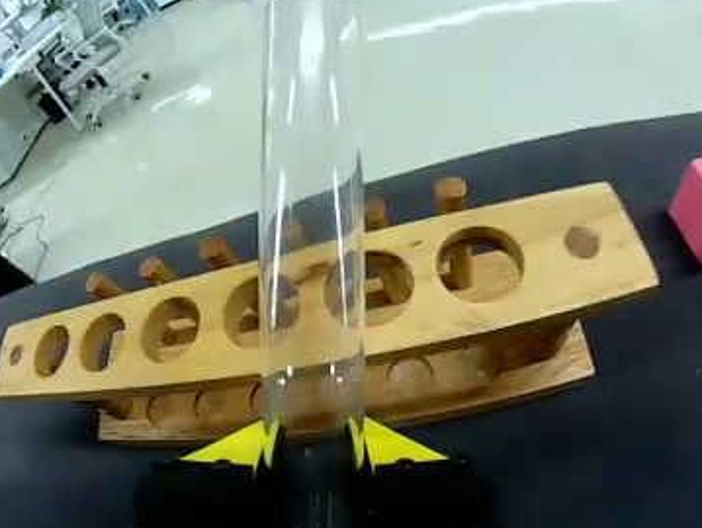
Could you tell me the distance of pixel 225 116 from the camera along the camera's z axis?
1886 millimetres

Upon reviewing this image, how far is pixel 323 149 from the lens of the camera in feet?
0.322

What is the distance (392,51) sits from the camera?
1867 millimetres

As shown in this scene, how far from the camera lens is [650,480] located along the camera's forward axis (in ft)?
0.385

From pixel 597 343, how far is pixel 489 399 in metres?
0.058

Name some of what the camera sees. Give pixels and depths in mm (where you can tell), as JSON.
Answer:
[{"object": "wooden rack", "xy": [509, 276]}, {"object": "test tube", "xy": [313, 208], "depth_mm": 95}]

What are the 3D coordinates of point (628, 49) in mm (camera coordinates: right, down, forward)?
(1404, -1072, 1516)

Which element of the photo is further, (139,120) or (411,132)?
(139,120)

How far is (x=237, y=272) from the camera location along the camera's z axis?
11.5cm

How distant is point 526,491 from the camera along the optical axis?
0.132 metres

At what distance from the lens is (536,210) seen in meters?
0.103

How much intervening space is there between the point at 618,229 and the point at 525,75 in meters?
1.799

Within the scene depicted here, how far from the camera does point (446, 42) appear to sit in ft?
5.967

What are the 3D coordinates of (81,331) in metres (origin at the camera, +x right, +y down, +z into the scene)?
(-0.094, 0.023, 0.121)

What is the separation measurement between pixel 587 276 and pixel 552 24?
2.337m

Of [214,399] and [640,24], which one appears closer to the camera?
[214,399]

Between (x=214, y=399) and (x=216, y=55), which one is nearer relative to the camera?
(x=214, y=399)

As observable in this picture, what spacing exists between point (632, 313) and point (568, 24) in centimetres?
229.4
